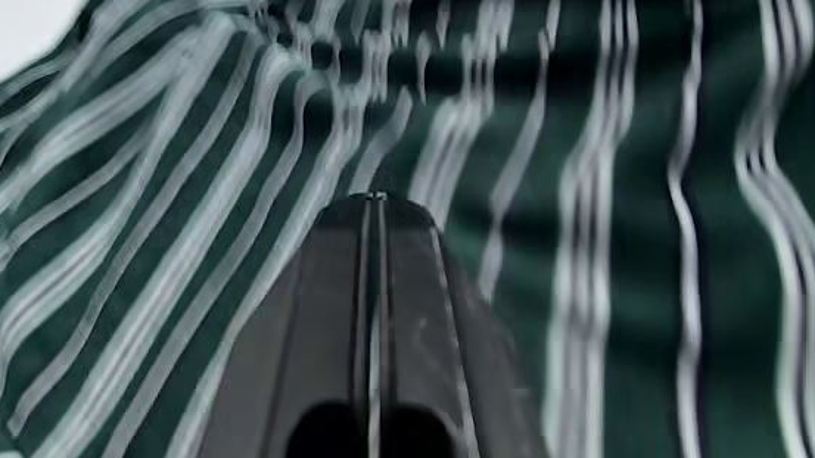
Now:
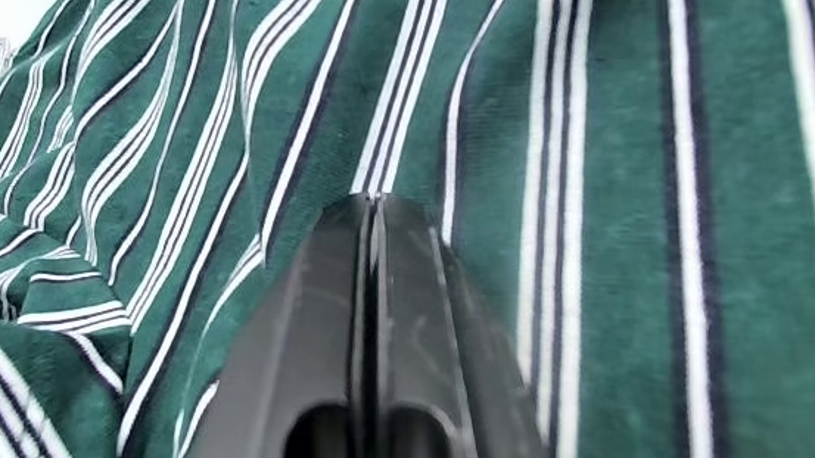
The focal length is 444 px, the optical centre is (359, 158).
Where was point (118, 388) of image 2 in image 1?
out of view
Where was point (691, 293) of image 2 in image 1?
out of view
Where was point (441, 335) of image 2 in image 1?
on the gripper
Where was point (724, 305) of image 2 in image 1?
out of view
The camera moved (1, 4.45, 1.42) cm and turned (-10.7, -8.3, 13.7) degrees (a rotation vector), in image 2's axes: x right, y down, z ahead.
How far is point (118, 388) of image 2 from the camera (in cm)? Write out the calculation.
Match in image 1: out of view, so can't triangulate
Depth by eye ≈ 12.1 cm
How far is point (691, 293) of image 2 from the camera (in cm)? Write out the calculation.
Match in image 1: out of view, so can't triangulate
Depth by eye ≈ 7.6 cm
